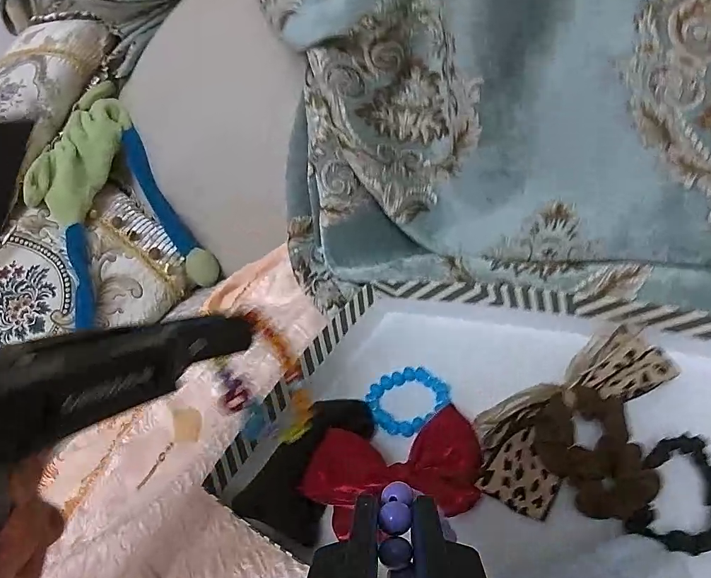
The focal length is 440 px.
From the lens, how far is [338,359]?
14.31 inches

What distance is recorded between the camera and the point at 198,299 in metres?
0.778

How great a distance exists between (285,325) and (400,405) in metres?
0.209

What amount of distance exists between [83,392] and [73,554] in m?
0.318

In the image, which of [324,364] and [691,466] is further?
[324,364]

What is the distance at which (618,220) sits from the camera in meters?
0.288

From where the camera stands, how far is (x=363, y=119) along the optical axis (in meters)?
0.393

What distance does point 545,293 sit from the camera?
0.936ft

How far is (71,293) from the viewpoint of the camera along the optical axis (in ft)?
2.169

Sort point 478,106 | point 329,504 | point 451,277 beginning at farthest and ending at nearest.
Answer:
point 451,277
point 478,106
point 329,504

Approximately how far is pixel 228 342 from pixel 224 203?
0.576 meters

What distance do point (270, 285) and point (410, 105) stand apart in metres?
0.280

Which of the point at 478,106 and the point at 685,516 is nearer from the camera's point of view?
the point at 685,516

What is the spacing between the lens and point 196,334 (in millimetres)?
174

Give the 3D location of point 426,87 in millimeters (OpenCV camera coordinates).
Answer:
(63, -199, 388)

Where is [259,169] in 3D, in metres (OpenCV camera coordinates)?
(-0.141, -0.181, 0.621)

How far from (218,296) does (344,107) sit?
35.3 cm

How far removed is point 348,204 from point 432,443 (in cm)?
27.3

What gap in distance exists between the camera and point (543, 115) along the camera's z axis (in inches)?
12.19

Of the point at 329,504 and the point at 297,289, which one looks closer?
the point at 329,504

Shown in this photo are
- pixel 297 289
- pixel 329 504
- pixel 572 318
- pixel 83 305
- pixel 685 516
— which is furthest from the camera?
pixel 83 305

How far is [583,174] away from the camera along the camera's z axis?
30.3 cm

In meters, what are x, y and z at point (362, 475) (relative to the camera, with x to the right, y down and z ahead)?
(0.003, 0.108, 0.237)
